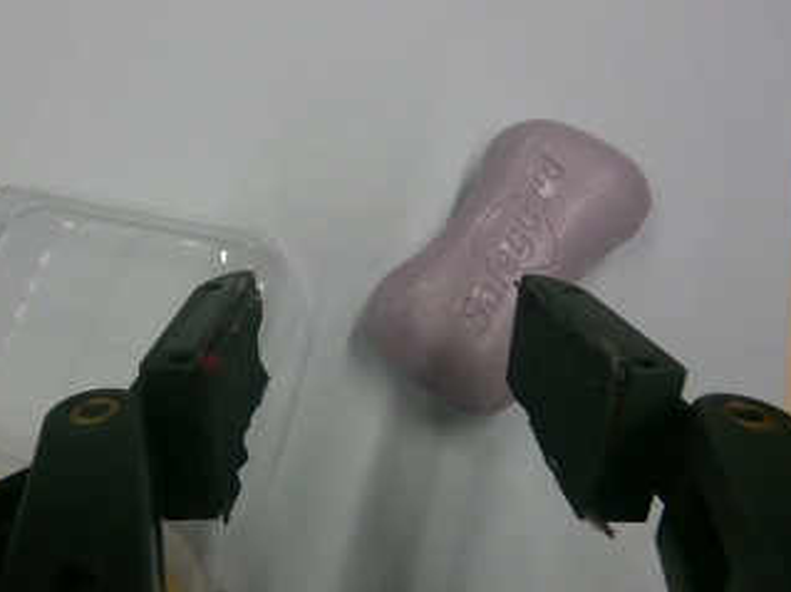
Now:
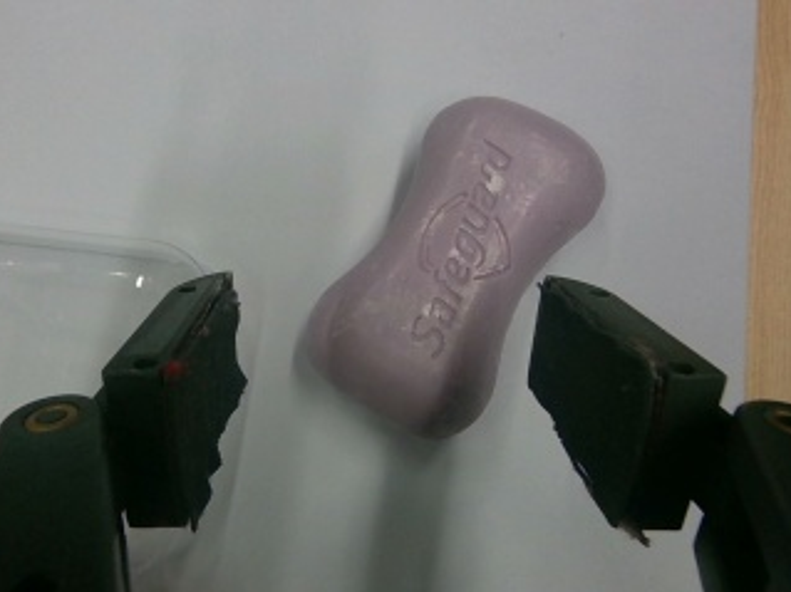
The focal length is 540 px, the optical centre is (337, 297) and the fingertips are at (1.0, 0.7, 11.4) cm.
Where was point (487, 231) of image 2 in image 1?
[536, 230]
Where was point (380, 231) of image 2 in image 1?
[442, 225]
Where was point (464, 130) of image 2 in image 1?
[523, 143]
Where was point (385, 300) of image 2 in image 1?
[439, 282]
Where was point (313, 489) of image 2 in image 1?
[358, 456]
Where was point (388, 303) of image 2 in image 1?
[441, 284]
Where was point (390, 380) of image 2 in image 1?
[437, 353]
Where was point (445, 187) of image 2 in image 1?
[501, 190]
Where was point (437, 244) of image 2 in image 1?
[490, 237]
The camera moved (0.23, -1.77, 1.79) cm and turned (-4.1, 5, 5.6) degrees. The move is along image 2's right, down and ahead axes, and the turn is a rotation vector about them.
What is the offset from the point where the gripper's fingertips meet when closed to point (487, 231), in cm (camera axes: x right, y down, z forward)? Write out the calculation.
Same point in image 1: (536, 230)
Lens distortion: small
Without the rotation = (536, 230) rotated by (4.1, -5, -5.6) degrees = (477, 176)
Parallax in y = 176 - 231 = -55 px
Pixels from centre = 176 - 297 = -121 px
Depth = (focal length * move down - pixels from centre * move ahead) / parallax = (540 * (-1.77) - (-121) * 1.79) / (-55) = (-955.8 - (-216.59)) / (-55) = -739.21 / (-55) = 13.4 cm
Right of the camera = (x - centre x) * depth / focal length = (487 - 337) * 13.4 / 540 = 3.7 cm
Down from the camera = (y - centre y) * depth / focal length = (231 - 297) * 13.4 / 540 = -1.6 cm
Offset = (right, down, depth) - fingertips = (3.7, -1.6, 13.4) - (1.0, 0.7, 11.4) = (2.7, -2.3, 2.0) cm
Between the fingers? no
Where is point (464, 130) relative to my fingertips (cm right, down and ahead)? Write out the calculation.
Same point in image 1: (523, 143)
Lens distortion: small
Without the rotation = (523, 143) rotated by (4.1, -5, -5.6) degrees = (458, 89)
Parallax in y = 89 - 130 = -41 px
Pixels from centre = 89 - 297 = -208 px
Depth = (focal length * move down - pixels from centre * move ahead) / parallax = (540 * (-1.77) - (-208) * 1.79) / (-41) = (-955.8 - (-372.32)) / (-41) = -583.48 / (-41) = 14.2 cm
Right of the camera = (x - centre x) * depth / focal length = (464 - 337) * 14.2 / 540 = 3.3 cm
Down from the camera = (y - centre y) * depth / focal length = (130 - 297) * 14.2 / 540 = -4.4 cm
Offset = (right, down, depth) - fingertips = (3.3, -4.4, 14.2) - (1.0, 0.7, 11.4) = (2.3, -5.1, 2.8) cm
Between the fingers? no
